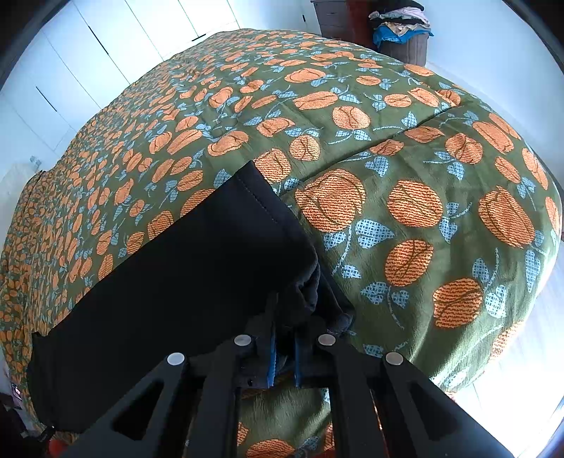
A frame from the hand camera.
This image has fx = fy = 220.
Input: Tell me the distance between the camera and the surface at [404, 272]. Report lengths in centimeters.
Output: 10.6 centimeters
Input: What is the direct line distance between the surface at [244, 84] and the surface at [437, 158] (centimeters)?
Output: 27.5 centimeters
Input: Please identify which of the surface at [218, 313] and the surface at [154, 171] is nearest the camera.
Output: the surface at [218, 313]
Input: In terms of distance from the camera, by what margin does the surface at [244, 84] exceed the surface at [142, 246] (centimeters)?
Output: 8.3 centimeters
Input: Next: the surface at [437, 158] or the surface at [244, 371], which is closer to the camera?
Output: the surface at [244, 371]
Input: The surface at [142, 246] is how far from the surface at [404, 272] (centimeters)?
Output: 20.9 centimeters
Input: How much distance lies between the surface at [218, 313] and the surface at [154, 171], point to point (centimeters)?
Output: 20.7 centimeters
